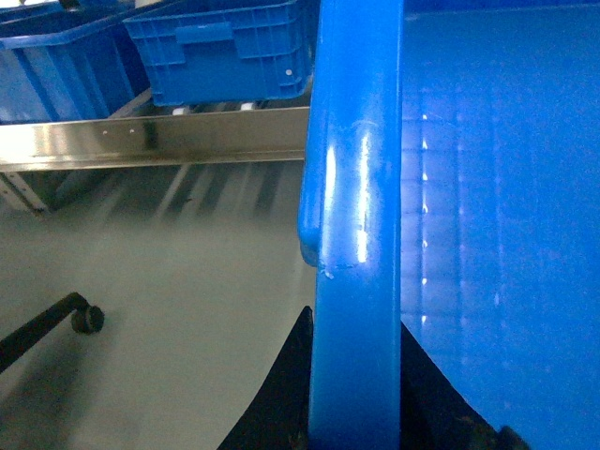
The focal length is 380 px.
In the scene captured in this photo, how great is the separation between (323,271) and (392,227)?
0.02 metres

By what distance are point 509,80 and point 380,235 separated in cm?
23.3

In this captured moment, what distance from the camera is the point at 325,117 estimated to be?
0.259 ft

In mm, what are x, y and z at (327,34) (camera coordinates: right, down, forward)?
(4, -44, 83)

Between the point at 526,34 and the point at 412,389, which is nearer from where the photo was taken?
the point at 412,389

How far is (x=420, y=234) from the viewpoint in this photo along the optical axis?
0.23 m

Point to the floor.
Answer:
(179, 272)

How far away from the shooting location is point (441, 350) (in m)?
0.21

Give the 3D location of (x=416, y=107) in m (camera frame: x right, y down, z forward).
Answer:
(0.069, -0.083, 0.246)

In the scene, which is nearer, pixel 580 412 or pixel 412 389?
pixel 412 389

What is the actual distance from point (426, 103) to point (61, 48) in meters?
0.73

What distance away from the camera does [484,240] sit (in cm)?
22.1

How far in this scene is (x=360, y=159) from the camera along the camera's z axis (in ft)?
0.25

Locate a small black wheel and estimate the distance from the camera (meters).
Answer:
[87,320], 0.932 meters

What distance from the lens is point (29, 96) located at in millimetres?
743

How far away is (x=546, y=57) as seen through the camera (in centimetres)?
25.1

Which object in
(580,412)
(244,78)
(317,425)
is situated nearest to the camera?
(317,425)

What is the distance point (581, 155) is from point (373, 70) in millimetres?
213

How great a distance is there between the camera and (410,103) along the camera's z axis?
24.7 cm
